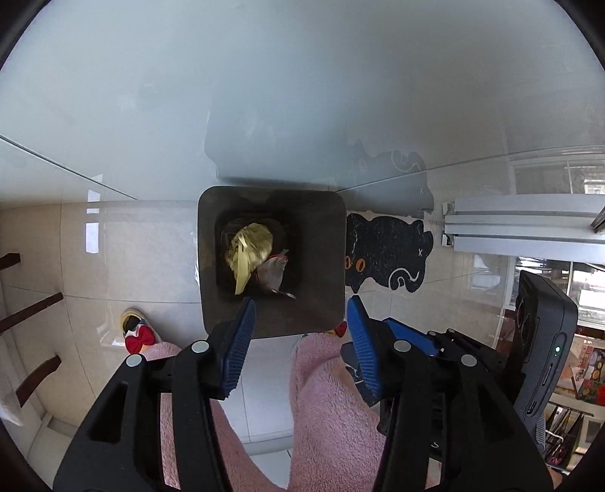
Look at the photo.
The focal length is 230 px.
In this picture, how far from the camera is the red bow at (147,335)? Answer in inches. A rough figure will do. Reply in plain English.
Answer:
The distance between the lens and the red bow at (147,335) is 19 in.
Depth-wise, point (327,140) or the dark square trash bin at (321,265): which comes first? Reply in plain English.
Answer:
In this photo, of point (327,140) and the dark square trash bin at (321,265), the one closer to the camera is point (327,140).
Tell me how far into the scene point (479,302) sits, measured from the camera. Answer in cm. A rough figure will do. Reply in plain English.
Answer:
The distance between the lens and point (479,302) is 121 cm.
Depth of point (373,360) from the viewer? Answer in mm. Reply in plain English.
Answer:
Point (373,360) appears at a camera distance of 79 mm.
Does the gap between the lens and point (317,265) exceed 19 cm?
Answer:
yes
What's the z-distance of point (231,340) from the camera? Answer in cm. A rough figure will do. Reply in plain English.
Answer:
The depth of point (231,340) is 9 cm.
